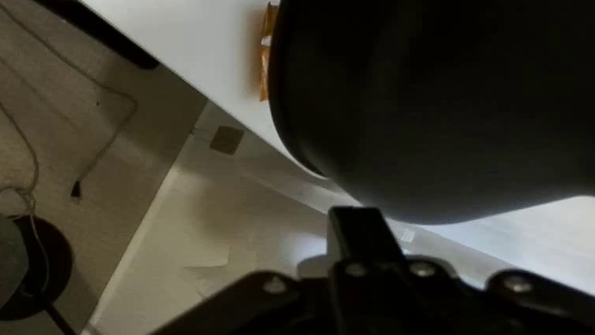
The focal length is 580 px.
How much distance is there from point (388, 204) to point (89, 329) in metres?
1.678

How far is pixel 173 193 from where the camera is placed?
1.679 meters

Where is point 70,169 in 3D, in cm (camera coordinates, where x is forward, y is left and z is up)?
(151.3, 61.5, -0.5)

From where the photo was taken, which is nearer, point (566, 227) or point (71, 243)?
point (566, 227)

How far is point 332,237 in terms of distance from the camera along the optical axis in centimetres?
15.7

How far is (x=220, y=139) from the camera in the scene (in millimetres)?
1638

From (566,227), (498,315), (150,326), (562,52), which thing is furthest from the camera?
(150,326)

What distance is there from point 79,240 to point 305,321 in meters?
1.591

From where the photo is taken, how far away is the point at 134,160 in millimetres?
1636

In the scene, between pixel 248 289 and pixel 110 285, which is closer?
pixel 248 289

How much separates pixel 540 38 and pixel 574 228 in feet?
2.339

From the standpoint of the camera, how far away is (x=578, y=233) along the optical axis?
0.779 m

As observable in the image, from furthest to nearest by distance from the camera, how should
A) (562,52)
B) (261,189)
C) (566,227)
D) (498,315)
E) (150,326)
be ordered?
(150,326)
(261,189)
(566,227)
(562,52)
(498,315)

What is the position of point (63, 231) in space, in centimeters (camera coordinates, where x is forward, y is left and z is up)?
(153.8, 64.5, -17.7)

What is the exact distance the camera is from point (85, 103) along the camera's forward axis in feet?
4.923

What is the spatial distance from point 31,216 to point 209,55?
920 millimetres

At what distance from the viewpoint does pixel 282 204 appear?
1.098m

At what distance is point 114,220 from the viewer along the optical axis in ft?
5.373

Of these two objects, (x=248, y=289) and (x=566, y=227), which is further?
(x=566, y=227)

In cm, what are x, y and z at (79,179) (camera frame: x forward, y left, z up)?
(153.6, 59.8, -3.3)

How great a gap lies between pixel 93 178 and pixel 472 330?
1.579 m

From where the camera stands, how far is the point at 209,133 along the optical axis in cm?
167.8

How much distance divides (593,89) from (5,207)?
1514mm
